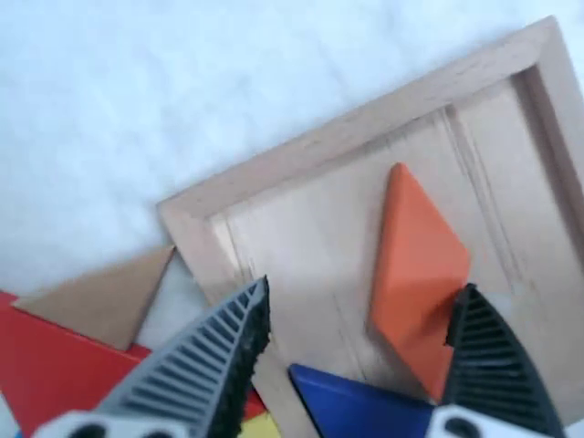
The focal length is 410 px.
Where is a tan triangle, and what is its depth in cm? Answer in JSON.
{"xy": [101, 296], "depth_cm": 12.1}
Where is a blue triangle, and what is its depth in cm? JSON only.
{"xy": [351, 401], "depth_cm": 13.1}
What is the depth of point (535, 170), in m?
0.13
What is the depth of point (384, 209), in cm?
12.7
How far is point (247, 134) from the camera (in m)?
0.12
